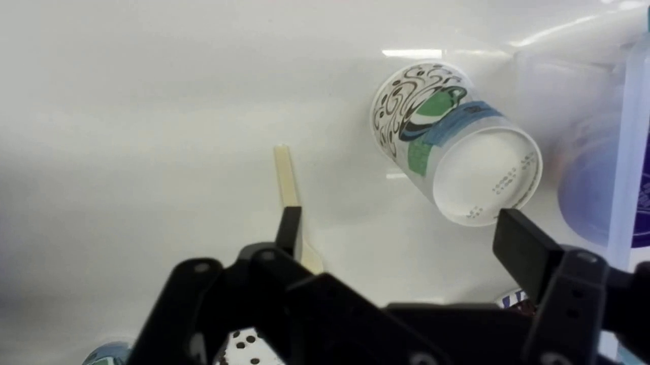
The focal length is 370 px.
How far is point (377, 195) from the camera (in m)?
0.331
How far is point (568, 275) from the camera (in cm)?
10.1
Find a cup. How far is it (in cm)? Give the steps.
Location: (465, 155)
Opposite edges: (413, 182), (492, 107)
Size in the image = √((492 - 413)² + (182 - 107)²) = 109 px
Physical size ≈ 5.9 cm
Depth = focal length × physical size / size in the image = 370 × 5.9 / 109 = 20.0 cm
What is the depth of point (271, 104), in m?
0.288
